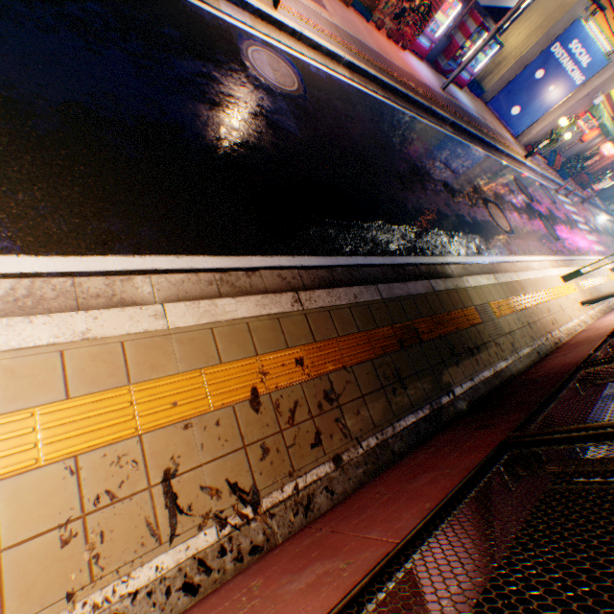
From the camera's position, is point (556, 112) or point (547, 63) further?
point (556, 112)

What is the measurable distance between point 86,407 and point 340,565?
5.81 feet

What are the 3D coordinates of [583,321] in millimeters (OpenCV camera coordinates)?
(8234, 442, 9133)

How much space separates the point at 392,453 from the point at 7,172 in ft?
13.9

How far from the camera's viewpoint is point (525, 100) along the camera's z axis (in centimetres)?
1642

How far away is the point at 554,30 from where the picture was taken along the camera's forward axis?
14516 mm

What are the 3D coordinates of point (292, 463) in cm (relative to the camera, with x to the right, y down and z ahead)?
(-12, 129, 252)

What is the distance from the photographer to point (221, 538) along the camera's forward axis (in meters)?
2.04

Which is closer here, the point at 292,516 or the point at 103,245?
the point at 292,516

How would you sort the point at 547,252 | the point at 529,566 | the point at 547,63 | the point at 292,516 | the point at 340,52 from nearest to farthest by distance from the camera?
the point at 292,516, the point at 529,566, the point at 340,52, the point at 547,252, the point at 547,63

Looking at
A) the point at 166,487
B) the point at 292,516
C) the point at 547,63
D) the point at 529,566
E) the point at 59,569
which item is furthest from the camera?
the point at 547,63

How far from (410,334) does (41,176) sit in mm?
4256

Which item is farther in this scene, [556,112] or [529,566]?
[556,112]

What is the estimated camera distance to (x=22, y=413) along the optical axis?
5.83ft

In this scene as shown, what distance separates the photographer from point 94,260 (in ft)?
8.43

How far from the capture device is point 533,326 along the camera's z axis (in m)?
6.81

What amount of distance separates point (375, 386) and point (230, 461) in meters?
1.77

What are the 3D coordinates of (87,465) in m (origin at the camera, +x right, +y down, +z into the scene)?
(-1.32, 0.95, 1.84)

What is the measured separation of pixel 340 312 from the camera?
11.9 ft

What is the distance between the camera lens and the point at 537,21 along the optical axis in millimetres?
14828

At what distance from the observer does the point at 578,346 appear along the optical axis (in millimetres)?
5836

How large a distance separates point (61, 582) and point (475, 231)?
30.3 feet

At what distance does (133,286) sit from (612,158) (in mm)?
37005
